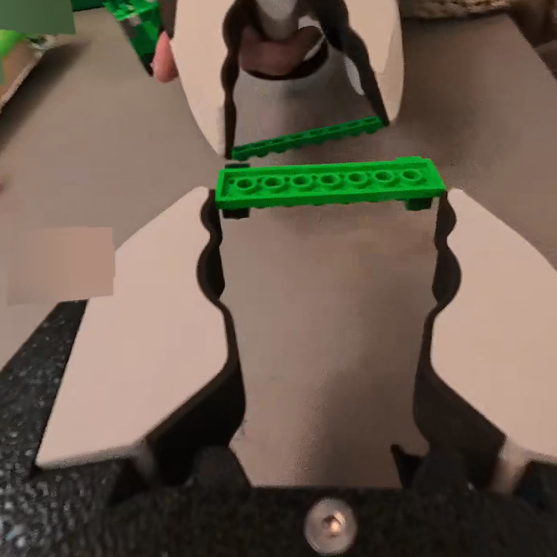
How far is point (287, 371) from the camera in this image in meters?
0.183

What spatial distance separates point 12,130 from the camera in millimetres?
390

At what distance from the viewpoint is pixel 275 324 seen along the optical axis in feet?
0.647

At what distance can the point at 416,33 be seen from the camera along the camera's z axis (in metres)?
0.300

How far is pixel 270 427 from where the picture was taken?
17.3 cm

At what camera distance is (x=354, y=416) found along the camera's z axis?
6.49 inches

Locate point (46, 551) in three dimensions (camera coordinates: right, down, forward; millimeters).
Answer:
(-26, 30, 58)

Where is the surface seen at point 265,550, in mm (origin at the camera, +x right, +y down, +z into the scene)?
(-1, 29, 52)

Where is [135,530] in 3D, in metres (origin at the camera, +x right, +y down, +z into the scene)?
(-0.015, 0.027, 0.055)

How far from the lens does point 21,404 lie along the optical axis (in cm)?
7.4

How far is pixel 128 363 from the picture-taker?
7.8 cm

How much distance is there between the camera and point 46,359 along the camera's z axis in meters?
0.081
